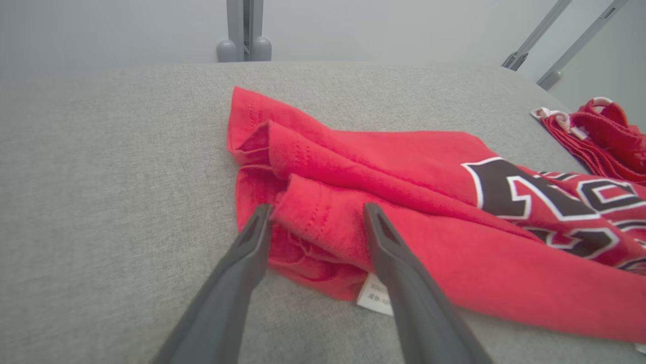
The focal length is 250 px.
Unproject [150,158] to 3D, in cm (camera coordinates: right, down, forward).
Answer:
(-10.1, -0.9, 14.7)

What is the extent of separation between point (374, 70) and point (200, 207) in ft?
0.79

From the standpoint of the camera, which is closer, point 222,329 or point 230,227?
point 222,329

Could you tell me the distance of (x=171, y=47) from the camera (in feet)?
1.39

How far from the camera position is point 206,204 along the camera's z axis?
13.6cm

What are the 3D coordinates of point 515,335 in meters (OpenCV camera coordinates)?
(0.106, 0.087, 0.129)

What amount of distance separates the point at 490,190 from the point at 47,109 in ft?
0.92

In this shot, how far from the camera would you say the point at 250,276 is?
0.253 feet

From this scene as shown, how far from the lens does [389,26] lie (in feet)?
1.95

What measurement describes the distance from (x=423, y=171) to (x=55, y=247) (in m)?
0.18

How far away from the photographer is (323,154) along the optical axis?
0.12 meters

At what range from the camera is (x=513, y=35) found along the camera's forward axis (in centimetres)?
77.4

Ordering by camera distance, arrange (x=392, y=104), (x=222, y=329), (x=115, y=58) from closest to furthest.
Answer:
(x=222, y=329) < (x=392, y=104) < (x=115, y=58)

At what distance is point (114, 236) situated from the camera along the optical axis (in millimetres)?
117

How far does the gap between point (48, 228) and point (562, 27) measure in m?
1.22

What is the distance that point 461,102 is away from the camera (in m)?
0.28

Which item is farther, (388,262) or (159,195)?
(159,195)

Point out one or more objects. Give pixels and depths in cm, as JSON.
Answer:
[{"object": "garment", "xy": [404, 172], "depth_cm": 13.8}, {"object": "white label", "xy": [376, 296], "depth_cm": 11.9}]
